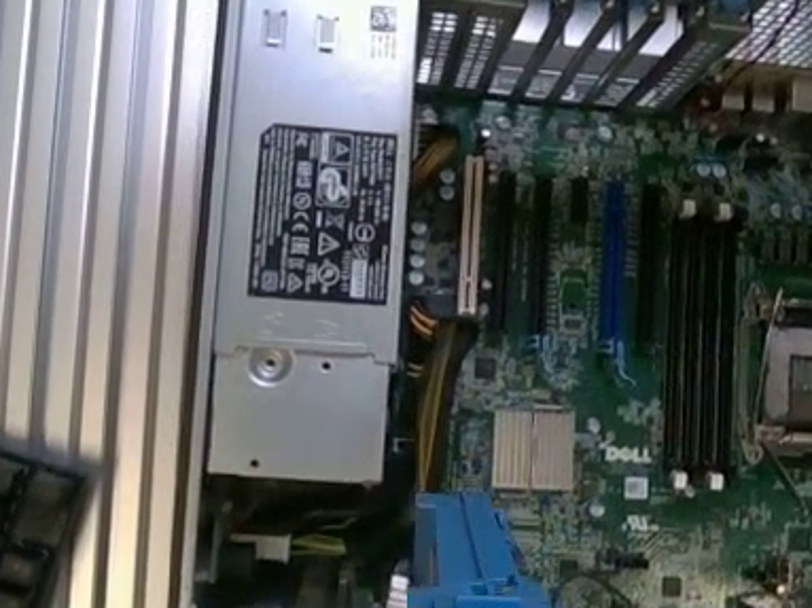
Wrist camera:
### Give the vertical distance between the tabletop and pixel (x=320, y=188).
Its height is 161 millimetres.

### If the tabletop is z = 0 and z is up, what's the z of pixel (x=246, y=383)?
Its height is 161 millimetres.

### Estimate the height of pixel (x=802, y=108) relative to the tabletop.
It's 29 millimetres up.

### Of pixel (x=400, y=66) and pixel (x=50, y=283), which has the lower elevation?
It's pixel (x=50, y=283).

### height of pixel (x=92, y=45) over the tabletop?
Its height is 0 millimetres.

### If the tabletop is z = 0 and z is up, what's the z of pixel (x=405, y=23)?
Its height is 160 millimetres.

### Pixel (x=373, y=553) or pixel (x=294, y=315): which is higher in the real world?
It's pixel (x=294, y=315).

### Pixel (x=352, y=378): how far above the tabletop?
Its height is 159 millimetres.

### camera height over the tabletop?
It's 463 millimetres up.

